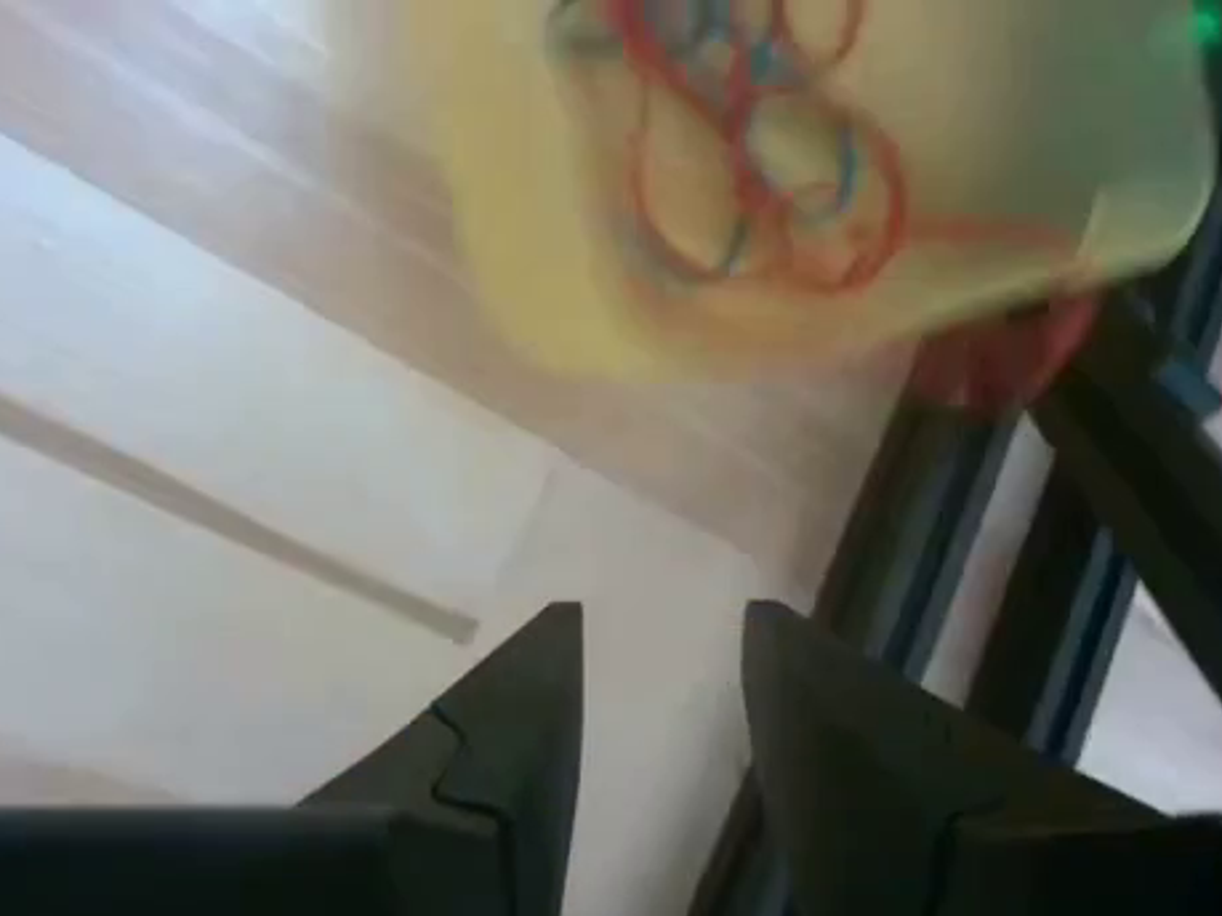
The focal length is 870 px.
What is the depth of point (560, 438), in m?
0.180
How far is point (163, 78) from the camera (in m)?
0.150
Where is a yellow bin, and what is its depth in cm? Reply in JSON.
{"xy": [789, 78], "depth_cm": 19.4}
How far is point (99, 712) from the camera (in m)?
0.148
